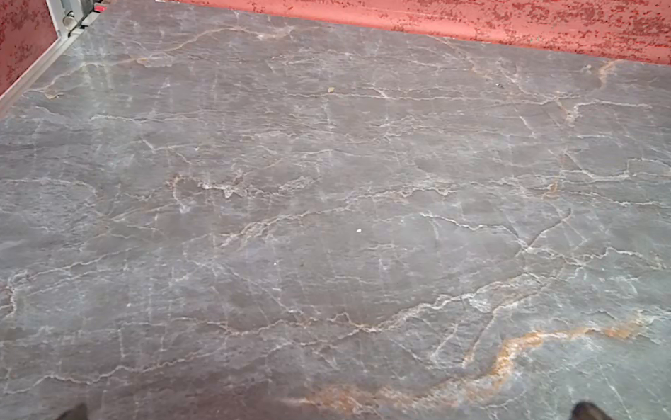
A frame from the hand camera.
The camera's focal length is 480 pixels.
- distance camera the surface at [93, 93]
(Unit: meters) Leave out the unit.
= 0.322
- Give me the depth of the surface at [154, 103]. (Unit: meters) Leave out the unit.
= 0.321
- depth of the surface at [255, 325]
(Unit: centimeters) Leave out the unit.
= 22.4
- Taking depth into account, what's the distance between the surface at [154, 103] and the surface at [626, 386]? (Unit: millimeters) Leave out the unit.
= 306
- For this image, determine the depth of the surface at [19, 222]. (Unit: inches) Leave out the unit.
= 9.8
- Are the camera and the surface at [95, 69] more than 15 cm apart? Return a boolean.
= True
